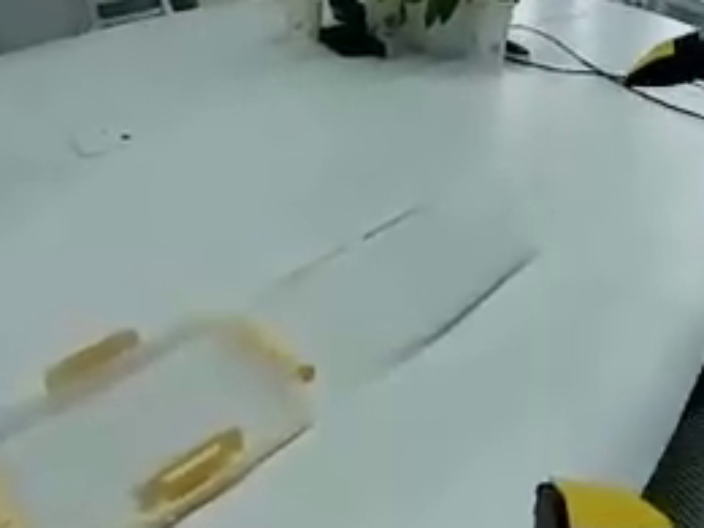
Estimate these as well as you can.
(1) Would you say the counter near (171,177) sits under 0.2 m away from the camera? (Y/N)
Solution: N
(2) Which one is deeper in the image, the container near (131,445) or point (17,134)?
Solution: Farther: point (17,134)
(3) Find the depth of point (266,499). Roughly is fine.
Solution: I'd estimate 0.27 m.
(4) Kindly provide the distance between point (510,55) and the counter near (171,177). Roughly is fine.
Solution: ~0.68 m
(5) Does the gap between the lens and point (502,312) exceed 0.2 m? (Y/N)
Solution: Y
